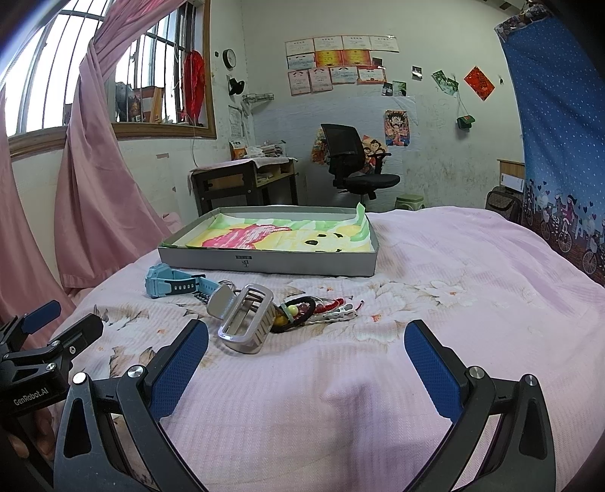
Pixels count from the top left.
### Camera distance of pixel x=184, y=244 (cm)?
41.2 centimetres.

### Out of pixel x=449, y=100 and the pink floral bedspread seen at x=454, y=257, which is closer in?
The pink floral bedspread seen at x=454, y=257.

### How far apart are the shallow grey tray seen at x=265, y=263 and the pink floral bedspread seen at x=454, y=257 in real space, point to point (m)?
0.296 metres.

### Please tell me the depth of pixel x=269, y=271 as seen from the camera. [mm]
318 millimetres.

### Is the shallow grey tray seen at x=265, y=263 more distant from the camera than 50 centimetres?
No.

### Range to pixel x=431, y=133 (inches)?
71.6 inches.

